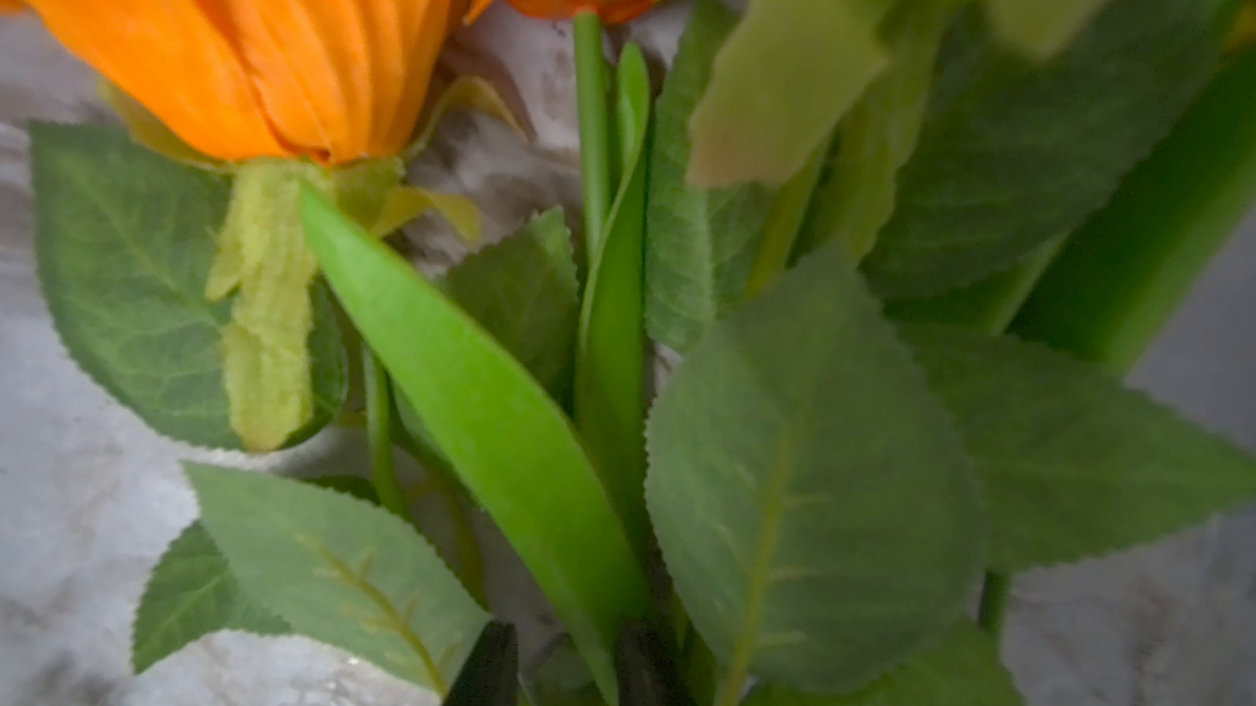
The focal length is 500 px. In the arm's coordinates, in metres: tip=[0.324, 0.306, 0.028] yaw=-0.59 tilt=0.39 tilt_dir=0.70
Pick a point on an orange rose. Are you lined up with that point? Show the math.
Orange rose: pixel (242, 26)
Going straight down, the gripper lands at: (567, 612)
Gap right in the image ≈ -0.042 m
Gap up in the image ≈ 0.090 m
Image right, in the arm's axes = (cos(yaw), sin(yaw)) = (cos(-0.59), sin(-0.59)) = (0.831, -0.556)
Image up, in the arm's axes = (-sin(yaw), cos(yaw)) = (0.556, 0.831)
Move = gap right * image right + gap up * image up = -0.042 * (0.831, -0.556) + 0.090 * (0.556, 0.831) = (0.015, 0.098) m
Target = tip + move = (0.324, 0.306) + (0.015, 0.098) = (0.339, 0.404) m
Distance to move = sqrt(0.015^2 + 0.098^2) = 0.099 m
Lined up (within 0.02 m)? 0.099 >= 0.02, so no
